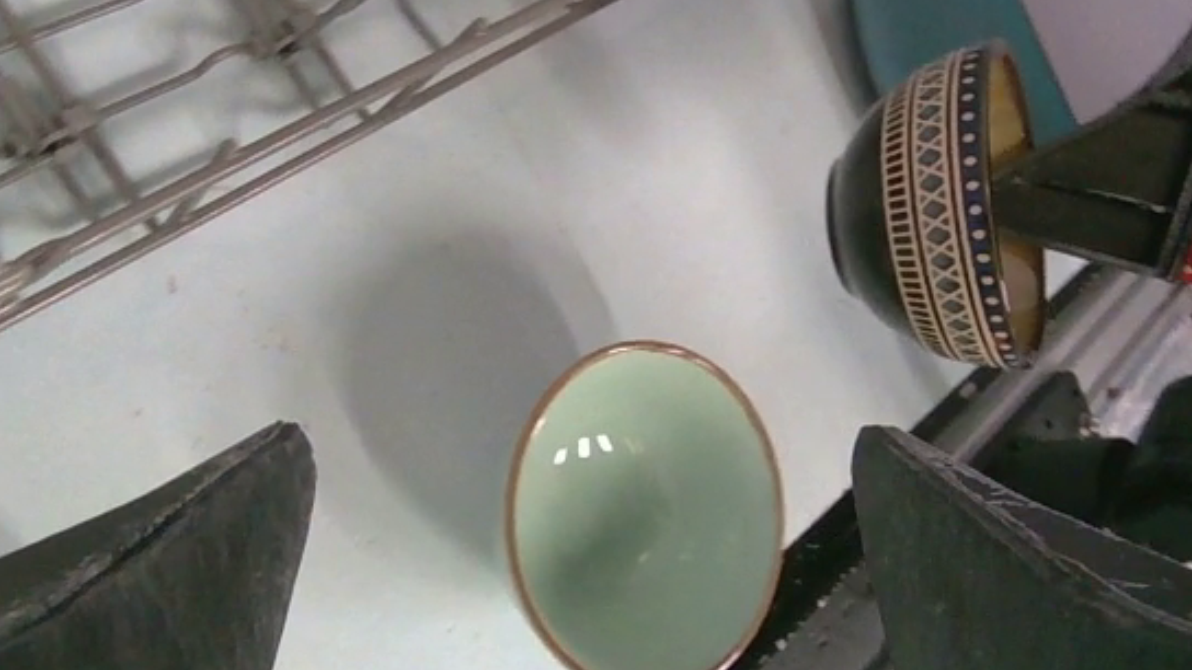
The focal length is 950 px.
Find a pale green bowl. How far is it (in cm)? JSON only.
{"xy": [643, 487], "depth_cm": 36.7}
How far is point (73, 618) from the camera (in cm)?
8.1
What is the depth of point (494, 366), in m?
0.367
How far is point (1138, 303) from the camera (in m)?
0.674
